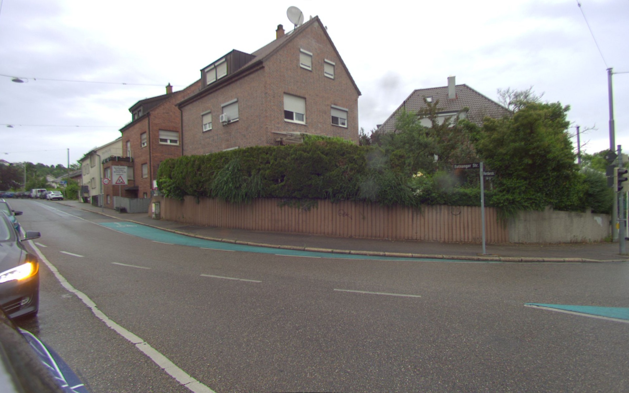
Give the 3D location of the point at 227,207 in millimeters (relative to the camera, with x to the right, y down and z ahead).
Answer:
(-4233, 593, 16848)

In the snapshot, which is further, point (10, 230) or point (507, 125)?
point (507, 125)

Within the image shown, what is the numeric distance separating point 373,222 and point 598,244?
1081 centimetres

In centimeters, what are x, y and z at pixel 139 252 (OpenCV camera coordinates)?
(-535, 173, 1028)

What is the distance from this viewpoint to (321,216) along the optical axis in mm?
14864

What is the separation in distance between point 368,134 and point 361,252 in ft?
59.9

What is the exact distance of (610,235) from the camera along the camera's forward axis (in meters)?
16.9

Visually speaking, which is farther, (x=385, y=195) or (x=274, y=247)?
(x=385, y=195)

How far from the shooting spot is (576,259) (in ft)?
32.8

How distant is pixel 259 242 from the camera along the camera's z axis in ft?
40.9

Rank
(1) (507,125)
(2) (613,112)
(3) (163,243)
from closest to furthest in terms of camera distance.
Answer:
(3) (163,243) → (1) (507,125) → (2) (613,112)

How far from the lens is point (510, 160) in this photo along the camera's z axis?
13695mm

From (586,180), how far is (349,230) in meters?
11.5

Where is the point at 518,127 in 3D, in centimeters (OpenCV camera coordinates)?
(845, -269, 1324)

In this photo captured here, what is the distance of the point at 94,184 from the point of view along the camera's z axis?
4190 centimetres

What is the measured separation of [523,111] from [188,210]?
56.3 ft

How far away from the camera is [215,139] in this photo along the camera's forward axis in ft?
71.8

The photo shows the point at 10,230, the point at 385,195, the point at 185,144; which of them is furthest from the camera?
the point at 185,144

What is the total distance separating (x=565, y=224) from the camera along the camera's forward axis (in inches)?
591

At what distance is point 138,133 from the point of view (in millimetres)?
32130

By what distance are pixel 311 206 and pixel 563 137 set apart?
1137 centimetres

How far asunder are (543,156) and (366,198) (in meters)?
7.32

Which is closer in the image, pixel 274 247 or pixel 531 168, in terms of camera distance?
pixel 274 247
